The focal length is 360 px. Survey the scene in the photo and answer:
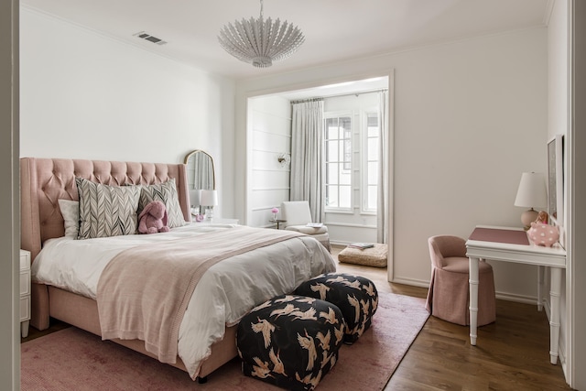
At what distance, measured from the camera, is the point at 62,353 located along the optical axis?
8.35 feet

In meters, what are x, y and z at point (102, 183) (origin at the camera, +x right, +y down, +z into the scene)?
(-1.94, -0.12, 3.66)

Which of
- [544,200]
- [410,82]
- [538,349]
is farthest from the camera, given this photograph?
[410,82]

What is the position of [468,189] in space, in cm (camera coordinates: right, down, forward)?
(190, -7, 390)

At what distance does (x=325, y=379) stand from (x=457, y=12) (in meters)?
3.31

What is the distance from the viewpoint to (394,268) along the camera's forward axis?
14.3ft

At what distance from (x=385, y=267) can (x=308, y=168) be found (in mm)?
2575

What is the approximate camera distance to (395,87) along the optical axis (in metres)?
4.29

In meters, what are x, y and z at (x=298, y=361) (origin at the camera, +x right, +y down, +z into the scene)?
(0.03, 0.93, 2.02)

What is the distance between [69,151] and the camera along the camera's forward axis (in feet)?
11.6

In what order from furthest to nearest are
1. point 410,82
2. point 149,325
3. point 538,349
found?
1. point 410,82
2. point 538,349
3. point 149,325

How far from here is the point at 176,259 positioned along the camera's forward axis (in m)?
2.36

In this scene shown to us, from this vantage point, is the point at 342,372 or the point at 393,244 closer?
the point at 342,372

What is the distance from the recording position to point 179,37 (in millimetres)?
3934

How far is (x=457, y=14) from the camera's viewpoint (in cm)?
337

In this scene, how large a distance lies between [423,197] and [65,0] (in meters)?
4.02

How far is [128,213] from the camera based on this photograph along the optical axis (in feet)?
11.2

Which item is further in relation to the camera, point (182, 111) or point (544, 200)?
point (182, 111)

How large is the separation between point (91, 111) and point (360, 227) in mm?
4587

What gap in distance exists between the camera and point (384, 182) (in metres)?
6.15

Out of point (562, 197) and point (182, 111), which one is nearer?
point (562, 197)

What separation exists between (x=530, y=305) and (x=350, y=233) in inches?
132

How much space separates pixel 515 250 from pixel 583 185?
0.61 meters
